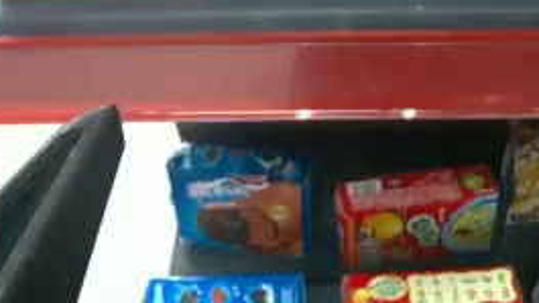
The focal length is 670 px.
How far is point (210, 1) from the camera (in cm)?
29.0
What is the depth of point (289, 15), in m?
0.284
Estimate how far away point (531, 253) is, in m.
0.675
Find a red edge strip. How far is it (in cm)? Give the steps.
Location: (448, 74)
Edge pixels: (457, 30), (458, 116)
Size in pixels = √((458 − 457)² + (116 − 30)²) = 86 px
Real size ≈ 3.9 cm
Depth = focal length × real size / size in pixels = 670 × 3.9 / 86 = 30.4 cm
